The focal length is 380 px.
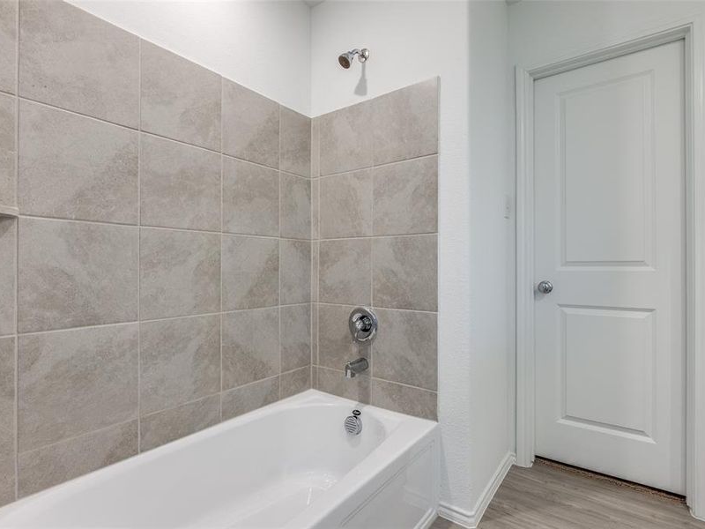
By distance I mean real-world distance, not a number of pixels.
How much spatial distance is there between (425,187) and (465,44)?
0.57 meters

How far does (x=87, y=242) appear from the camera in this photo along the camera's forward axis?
1132 millimetres

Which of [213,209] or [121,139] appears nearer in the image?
[121,139]

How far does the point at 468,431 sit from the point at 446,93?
4.48ft

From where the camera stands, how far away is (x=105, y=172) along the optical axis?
1168 mm

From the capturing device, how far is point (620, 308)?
184 centimetres

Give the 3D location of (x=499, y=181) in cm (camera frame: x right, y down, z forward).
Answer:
(70, -40, 185)

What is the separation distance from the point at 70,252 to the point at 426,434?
1380mm

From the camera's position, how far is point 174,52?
1.35 m

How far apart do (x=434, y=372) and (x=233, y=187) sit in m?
1.13

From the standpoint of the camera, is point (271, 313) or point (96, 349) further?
point (271, 313)

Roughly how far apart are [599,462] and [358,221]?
5.41ft

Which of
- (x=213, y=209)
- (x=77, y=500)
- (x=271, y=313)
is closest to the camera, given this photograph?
(x=77, y=500)

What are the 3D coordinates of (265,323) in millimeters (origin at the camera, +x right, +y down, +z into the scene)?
(-396, 267, 1710)

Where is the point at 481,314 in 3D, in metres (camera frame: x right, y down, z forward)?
(0.54, 0.21, 1.63)

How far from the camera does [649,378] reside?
1774 millimetres

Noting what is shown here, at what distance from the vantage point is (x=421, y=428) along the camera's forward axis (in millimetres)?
1523

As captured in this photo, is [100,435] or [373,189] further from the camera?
[373,189]

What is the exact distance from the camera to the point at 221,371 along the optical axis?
1.51 metres

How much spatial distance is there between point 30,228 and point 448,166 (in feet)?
4.69

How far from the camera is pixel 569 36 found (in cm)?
189

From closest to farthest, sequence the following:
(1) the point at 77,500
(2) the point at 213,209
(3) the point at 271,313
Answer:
1. (1) the point at 77,500
2. (2) the point at 213,209
3. (3) the point at 271,313

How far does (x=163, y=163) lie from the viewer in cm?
132
